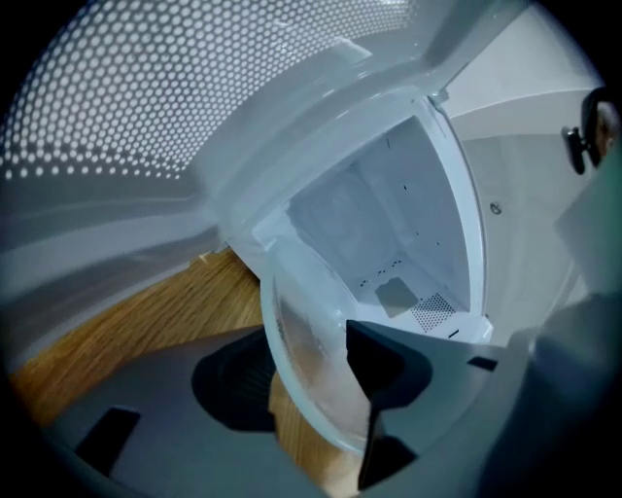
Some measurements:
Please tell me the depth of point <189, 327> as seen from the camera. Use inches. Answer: 2.9 in
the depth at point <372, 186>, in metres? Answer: 0.301 m
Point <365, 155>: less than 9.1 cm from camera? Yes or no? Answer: no
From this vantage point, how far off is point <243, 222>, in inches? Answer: 4.4 in
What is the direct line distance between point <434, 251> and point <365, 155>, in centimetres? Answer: 21.7 cm
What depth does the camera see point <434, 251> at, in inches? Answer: 9.0 in
